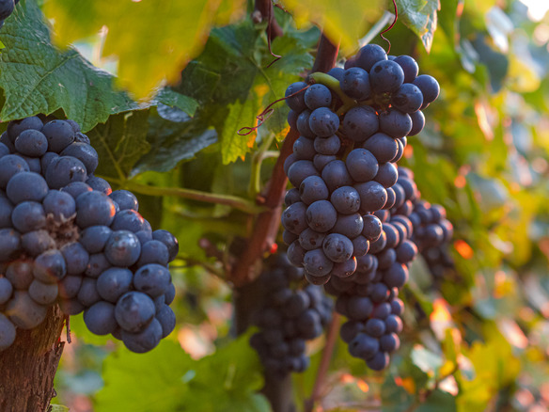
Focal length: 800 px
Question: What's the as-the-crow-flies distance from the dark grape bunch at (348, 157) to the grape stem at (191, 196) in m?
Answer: 0.131 meters.

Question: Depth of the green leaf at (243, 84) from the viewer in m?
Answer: 0.453 meters.

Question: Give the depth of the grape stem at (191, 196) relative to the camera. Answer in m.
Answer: 0.455 meters.

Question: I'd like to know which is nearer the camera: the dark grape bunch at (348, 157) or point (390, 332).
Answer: The dark grape bunch at (348, 157).

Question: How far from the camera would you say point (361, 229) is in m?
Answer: 0.369 meters.

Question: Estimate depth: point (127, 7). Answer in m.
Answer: 0.301 meters.

